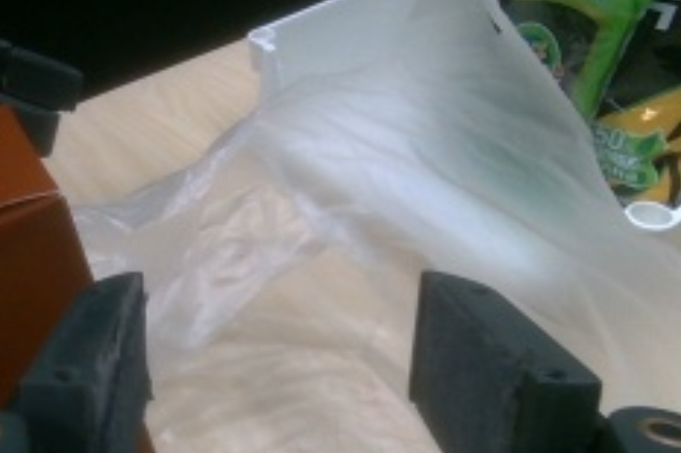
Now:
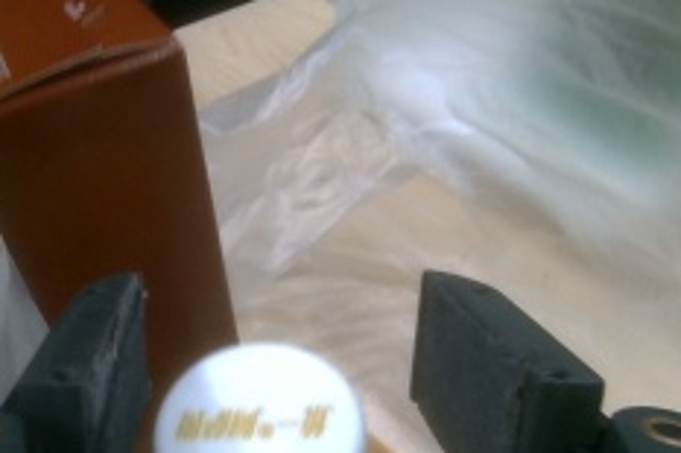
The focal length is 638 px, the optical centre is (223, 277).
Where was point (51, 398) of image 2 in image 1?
on the gripper
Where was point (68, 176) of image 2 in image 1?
out of view
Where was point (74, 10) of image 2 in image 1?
out of view
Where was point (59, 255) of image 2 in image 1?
out of view
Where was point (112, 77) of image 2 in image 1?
out of view
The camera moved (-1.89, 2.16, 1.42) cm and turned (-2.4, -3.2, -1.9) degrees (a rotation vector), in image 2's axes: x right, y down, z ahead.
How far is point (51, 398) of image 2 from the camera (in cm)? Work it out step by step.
Match in image 1: it moves with the camera, so can't triangulate
Estimated depth ≈ 7.0 cm
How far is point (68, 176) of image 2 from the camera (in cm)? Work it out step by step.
Match in image 1: out of view, so can't triangulate
Estimated depth ≈ 13.3 cm
